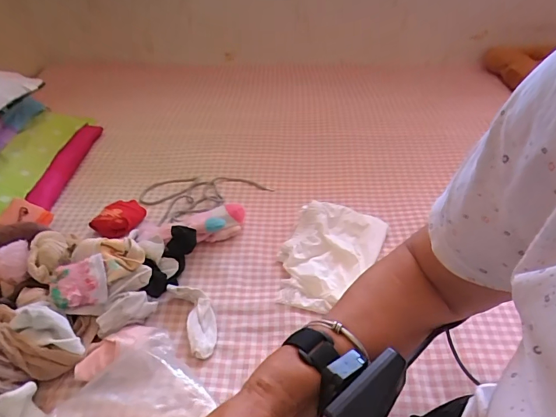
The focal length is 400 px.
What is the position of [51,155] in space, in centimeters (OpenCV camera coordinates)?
(-47.3, -11.1, 83.0)

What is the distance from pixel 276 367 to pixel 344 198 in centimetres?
81.9

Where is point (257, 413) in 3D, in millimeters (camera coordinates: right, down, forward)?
(-13, 133, 259)

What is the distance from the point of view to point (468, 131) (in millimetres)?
1012

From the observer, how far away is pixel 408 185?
40.60 inches

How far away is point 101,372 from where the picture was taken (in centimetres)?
50.5

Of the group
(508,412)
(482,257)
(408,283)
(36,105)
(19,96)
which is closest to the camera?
(508,412)

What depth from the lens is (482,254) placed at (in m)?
0.25

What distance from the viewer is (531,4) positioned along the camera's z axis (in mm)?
1214

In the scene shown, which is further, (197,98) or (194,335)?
(197,98)

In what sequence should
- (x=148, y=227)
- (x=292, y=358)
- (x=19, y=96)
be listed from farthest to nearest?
(x=19, y=96) > (x=148, y=227) > (x=292, y=358)

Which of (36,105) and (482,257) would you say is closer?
(482,257)

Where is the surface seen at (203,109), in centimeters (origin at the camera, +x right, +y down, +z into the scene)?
(-23.7, -31.2, 125.5)

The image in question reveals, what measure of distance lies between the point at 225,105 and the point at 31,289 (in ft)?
2.62

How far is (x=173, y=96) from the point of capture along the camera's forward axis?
1202 mm

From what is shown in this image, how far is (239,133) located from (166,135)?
0.18m

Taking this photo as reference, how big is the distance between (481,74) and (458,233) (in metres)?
1.14

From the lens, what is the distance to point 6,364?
48.2 centimetres

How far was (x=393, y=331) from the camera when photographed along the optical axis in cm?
32.2

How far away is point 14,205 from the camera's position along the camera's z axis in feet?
2.33

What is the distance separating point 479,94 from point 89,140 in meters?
1.06

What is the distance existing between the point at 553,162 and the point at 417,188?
869mm

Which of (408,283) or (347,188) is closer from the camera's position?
(408,283)
